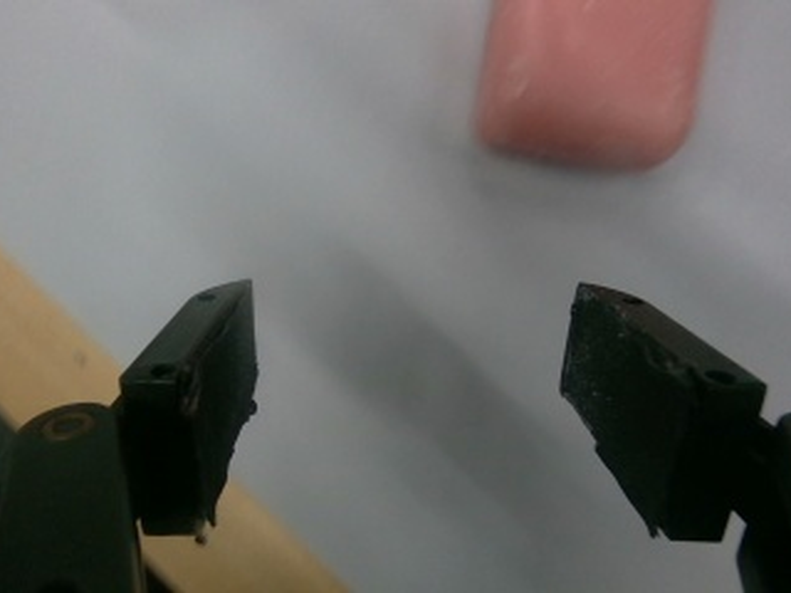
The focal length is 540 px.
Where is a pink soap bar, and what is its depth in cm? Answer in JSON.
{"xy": [592, 60], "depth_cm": 13.0}
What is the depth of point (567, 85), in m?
0.130
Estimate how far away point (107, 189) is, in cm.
16.7
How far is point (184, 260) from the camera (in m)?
0.165
